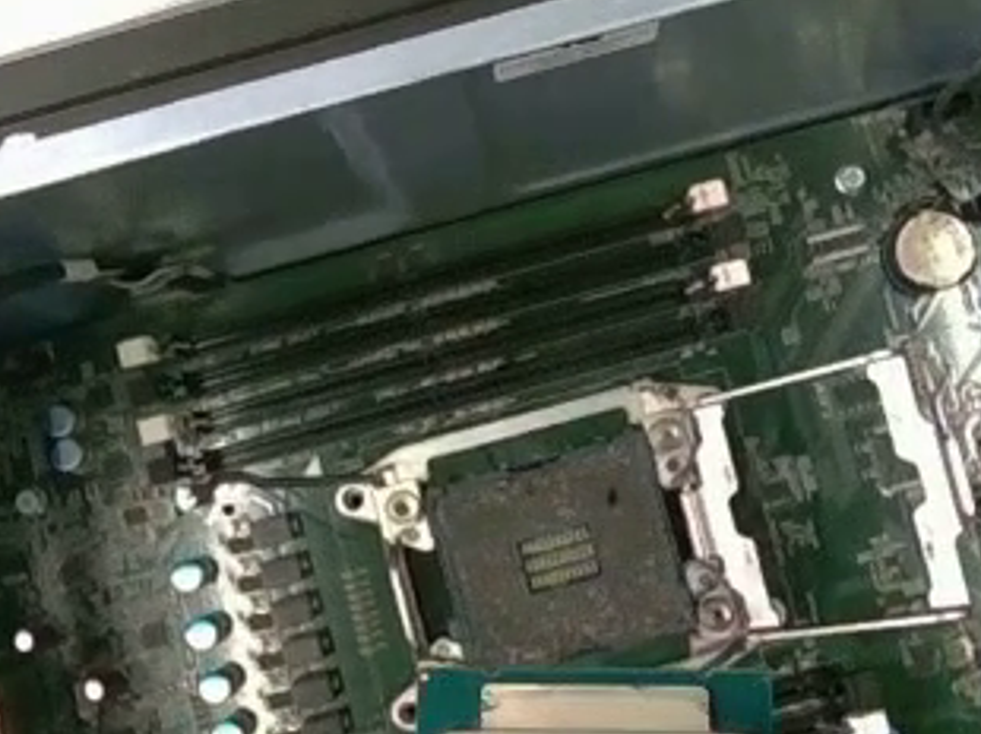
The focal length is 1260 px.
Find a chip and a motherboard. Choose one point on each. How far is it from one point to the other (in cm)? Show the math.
Chip: pixel (561, 555), depth ≈ 31.8 cm
Motherboard: pixel (742, 406), depth ≈ 32.4 cm
Offset across the image ≈ 6.0 cm
Depth offset = 32.4 − 31.8 = 0.6 cm
Straight-line distance = √(offset across the image² + depth offset²) = √(6.0² + 0.6²) = 6.0 cm
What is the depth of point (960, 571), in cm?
31.9
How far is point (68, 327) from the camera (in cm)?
32.8
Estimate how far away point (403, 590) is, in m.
0.316
